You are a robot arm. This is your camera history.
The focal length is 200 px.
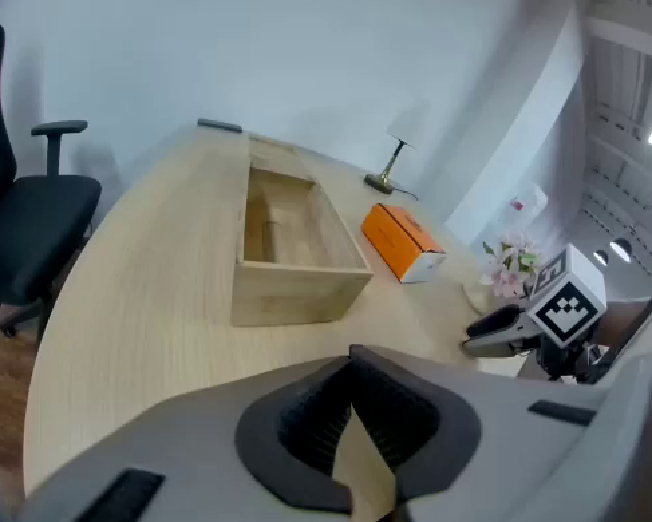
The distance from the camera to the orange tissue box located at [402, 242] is 324 mm.
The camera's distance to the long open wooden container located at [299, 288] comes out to 164 mm.
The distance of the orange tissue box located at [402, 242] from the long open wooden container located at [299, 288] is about 226 mm.
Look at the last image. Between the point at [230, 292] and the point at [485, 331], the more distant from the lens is the point at [485, 331].
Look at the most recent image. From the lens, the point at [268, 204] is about 330 mm away.
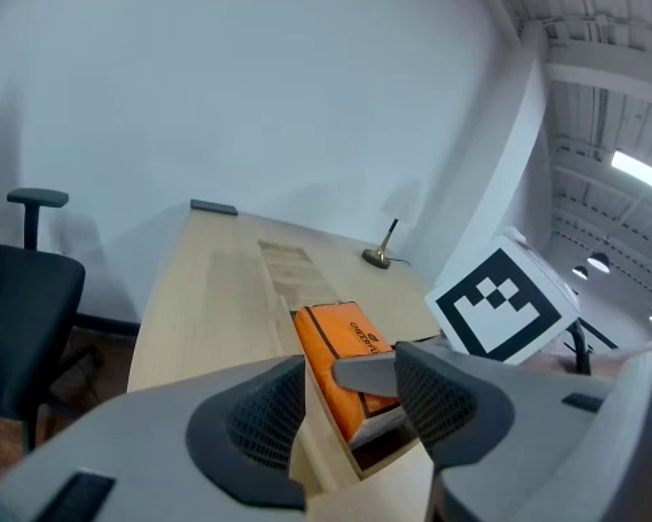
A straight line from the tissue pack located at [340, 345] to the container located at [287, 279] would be 176 mm long.
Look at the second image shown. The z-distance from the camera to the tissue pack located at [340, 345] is 187 mm.
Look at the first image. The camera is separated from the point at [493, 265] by 312 mm.
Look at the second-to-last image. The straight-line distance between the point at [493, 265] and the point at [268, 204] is 432 mm.
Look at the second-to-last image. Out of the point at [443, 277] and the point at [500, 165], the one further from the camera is the point at [500, 165].
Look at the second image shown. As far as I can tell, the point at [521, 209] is 1880 mm from the camera.
